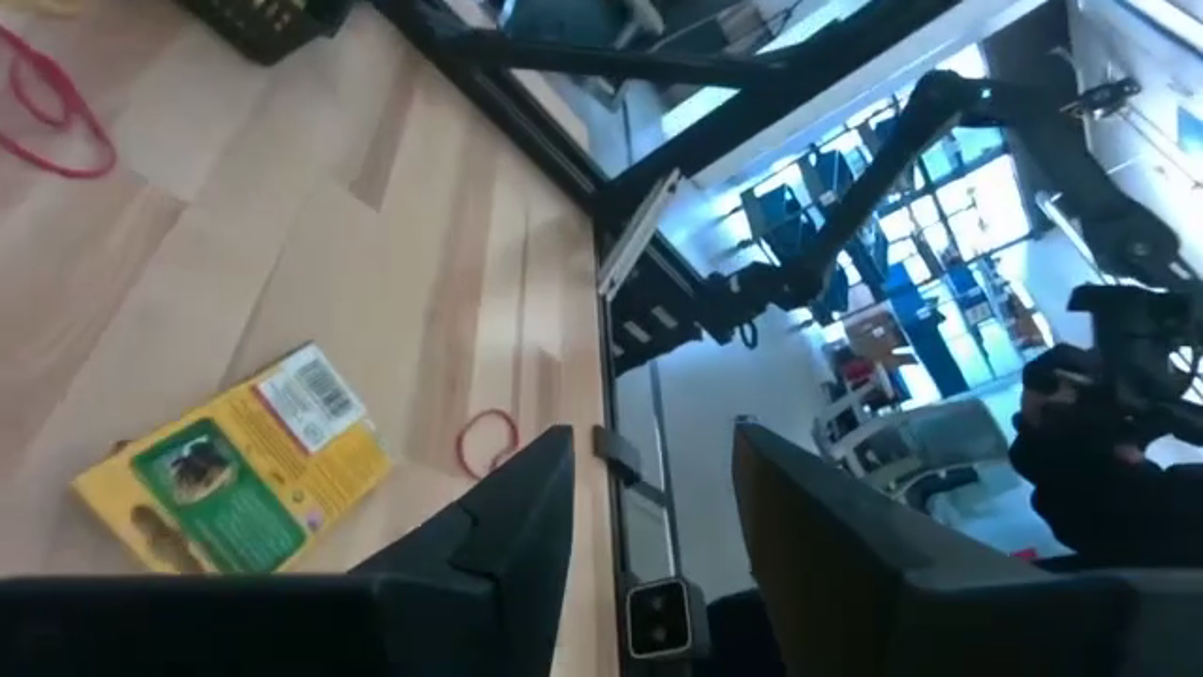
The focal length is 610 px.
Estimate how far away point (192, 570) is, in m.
0.206
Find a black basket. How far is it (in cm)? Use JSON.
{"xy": [265, 27], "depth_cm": 33.3}
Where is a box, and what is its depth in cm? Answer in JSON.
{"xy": [218, 495], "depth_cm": 22.4}
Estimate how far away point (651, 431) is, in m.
2.378
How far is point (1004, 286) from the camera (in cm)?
451.1
